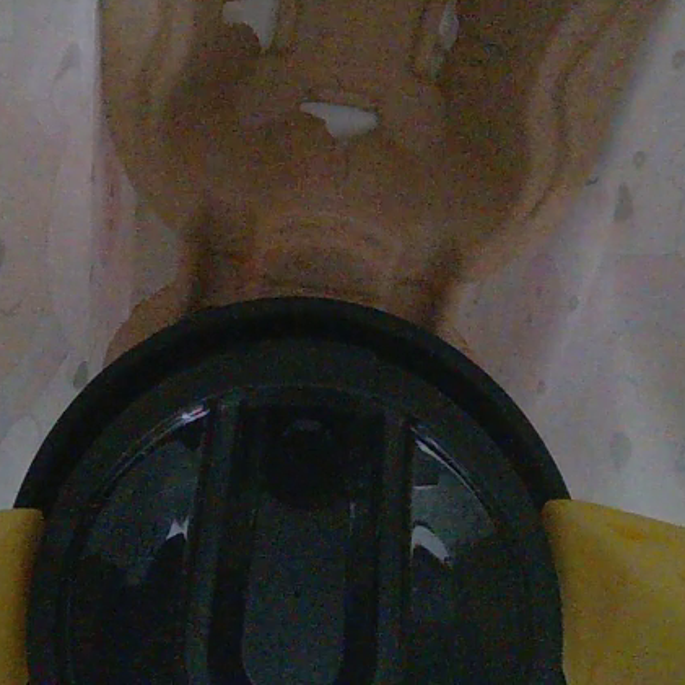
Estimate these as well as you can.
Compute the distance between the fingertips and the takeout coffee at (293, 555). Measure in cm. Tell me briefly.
Roughly 0.6 cm.

